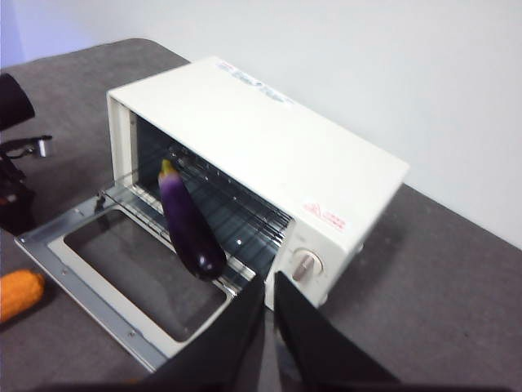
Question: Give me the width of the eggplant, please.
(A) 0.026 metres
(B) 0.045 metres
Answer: (B)

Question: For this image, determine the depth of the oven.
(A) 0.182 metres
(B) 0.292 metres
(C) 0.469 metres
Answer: (C)

